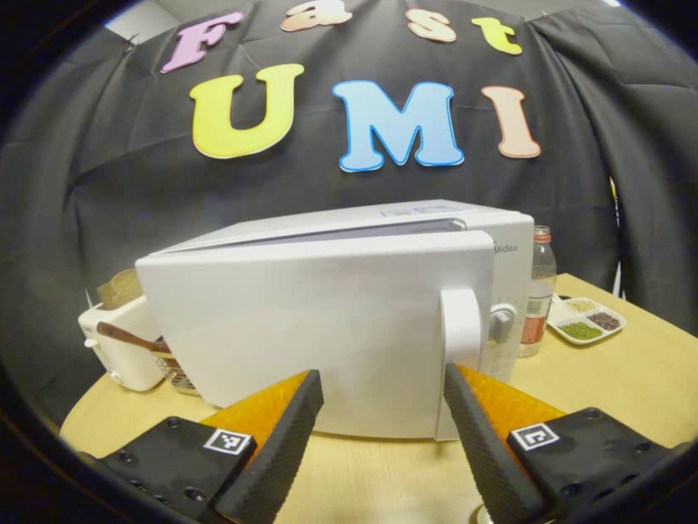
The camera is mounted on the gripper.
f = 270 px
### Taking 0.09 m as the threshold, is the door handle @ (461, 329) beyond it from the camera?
Yep

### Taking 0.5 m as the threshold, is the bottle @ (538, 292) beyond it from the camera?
Nope

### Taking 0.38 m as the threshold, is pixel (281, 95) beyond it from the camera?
Yep

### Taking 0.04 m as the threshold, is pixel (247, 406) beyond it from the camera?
Yep

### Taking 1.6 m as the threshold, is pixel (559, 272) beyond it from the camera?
Nope

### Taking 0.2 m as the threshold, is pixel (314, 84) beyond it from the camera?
Yep

